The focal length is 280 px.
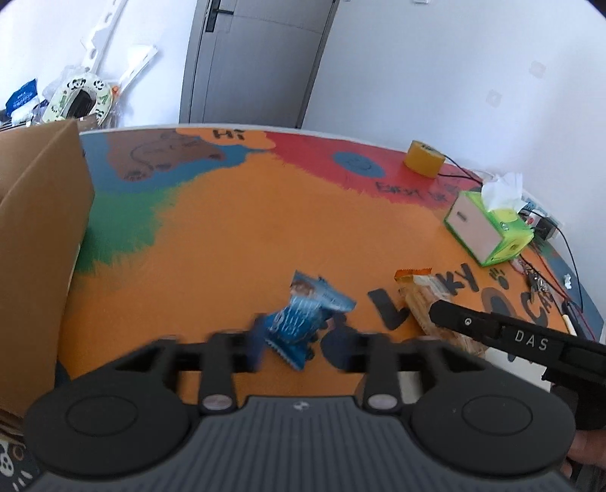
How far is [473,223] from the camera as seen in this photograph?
32.2cm

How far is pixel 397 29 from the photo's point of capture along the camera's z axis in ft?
3.044

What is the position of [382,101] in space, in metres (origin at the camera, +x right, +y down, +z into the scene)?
(0.378, -0.700, 1.127)

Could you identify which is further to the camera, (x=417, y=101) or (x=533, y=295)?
(x=417, y=101)

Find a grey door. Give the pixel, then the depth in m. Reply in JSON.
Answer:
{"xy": [250, 56], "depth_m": 1.425}

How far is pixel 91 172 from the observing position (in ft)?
0.862

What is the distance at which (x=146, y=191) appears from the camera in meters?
0.261

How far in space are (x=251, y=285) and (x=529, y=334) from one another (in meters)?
0.185

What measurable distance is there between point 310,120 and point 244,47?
0.680 m

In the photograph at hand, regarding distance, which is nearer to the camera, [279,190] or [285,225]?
[285,225]

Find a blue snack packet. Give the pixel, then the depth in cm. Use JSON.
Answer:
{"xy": [303, 321], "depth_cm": 14.3}

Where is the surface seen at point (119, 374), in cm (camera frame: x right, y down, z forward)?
(-5.0, 3.4, 6.2)

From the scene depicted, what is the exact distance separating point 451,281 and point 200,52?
1765 millimetres

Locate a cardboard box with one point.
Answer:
[37,242]

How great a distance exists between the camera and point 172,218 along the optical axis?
0.792 ft

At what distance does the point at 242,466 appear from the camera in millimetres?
40

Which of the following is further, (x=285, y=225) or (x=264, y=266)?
(x=285, y=225)

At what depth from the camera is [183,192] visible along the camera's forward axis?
27.4cm

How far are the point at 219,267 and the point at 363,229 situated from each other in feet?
0.536

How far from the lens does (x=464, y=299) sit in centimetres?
26.0
